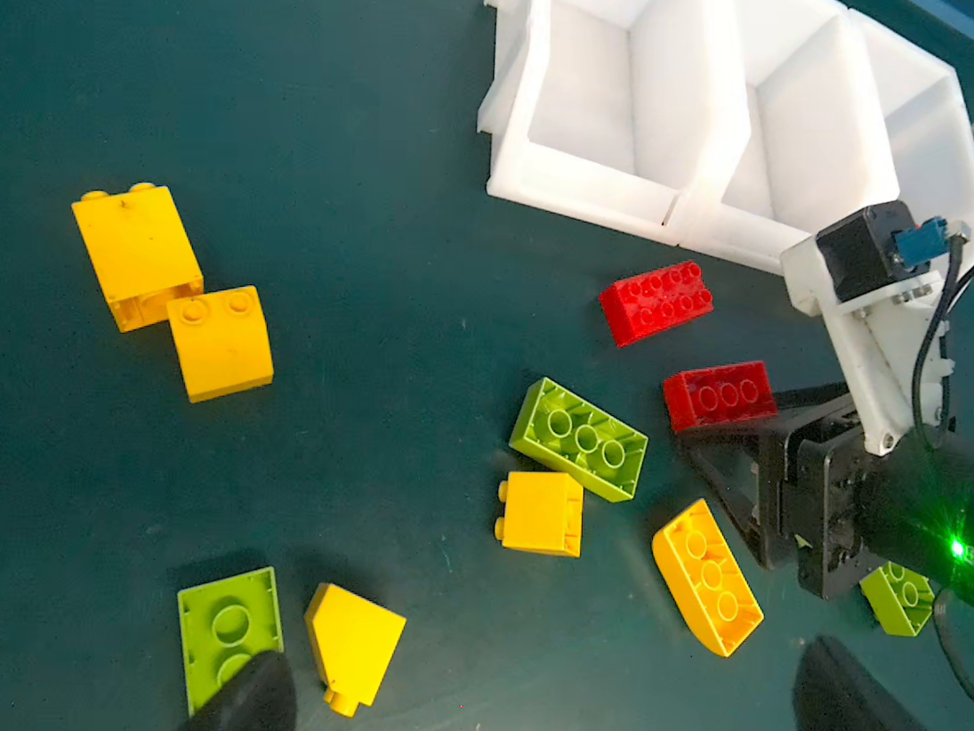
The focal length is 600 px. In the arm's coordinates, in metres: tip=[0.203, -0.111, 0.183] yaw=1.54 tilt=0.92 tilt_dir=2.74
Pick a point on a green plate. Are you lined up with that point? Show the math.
Green plate: at (226, 620)
Spot straight below the gripper: (356, 619)
Offset right in the image ≈ -0.043 m
Offset up in the image ≈ 0.001 m
Image right, in the arm's axes = (cos(yaw), sin(yaw)) = (cos(1.54), sin(1.54)) = (0.031, 1.000)
Image up, in the arm's axes = (-sin(yaw), cos(yaw)) = (-1.000, 0.031)
Move = offset right · image right + offset up · image up = -0.043 · (0.031, 1.000) + 0.001 · (-1.000, 0.031) = (-0.002, -0.043) m
Goal = tip + move = (0.203, -0.111) + (-0.002, -0.043) = (0.201, -0.154) m
Length of the move = √((-0.002)² + (-0.043)²) = 0.043 m
Lined up (within 0.02 m)? 0.043 ≥ 0.02, so no
